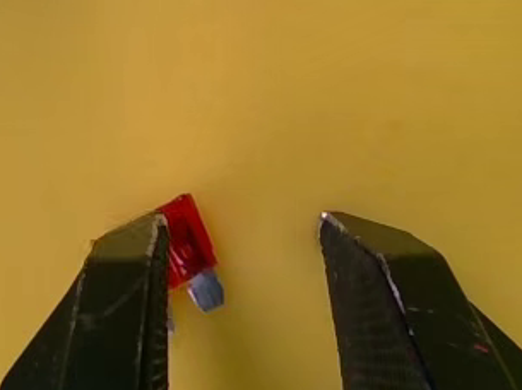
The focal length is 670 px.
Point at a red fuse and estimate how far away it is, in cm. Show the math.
Location: (192, 260)
Edge pixels: (177, 197), (200, 308)
Apparent size = sqrt((200 - 177)^2 + (308 - 197)^2) = 113 px
Actual size ≈ 1.8 cm
Distance = focal length * actual size / apparent size = 670 * 1.8 / 113 = 10.7 cm
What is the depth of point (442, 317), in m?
0.068
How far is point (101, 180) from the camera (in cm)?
11.4
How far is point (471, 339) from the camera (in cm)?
6.6
